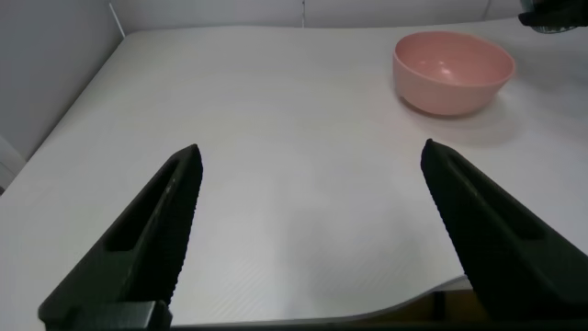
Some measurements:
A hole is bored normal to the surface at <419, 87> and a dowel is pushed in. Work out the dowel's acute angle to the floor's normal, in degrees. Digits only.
69

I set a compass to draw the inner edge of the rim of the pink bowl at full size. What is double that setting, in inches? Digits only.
5.3

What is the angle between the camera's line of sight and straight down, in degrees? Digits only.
43

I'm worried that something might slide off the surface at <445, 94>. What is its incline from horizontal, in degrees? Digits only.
71

